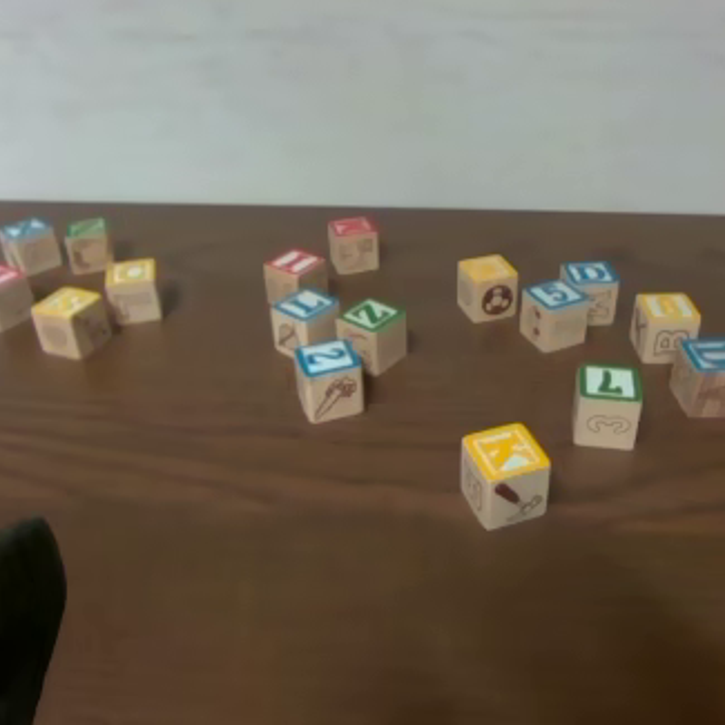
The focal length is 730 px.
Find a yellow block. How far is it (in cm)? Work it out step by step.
Pixel: (507, 467)
Opposite edges: (492, 429), (519, 523)
Size in the image = sqrt((519 - 492)^2 + (523 - 429)^2) = 98 px
Physical size ≈ 4.2 cm
Depth = focal length * physical size / size in the image = 730 * 4.2 / 98 = 31.3 cm
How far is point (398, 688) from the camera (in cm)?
25.0
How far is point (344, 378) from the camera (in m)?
0.367
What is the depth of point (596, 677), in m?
0.251
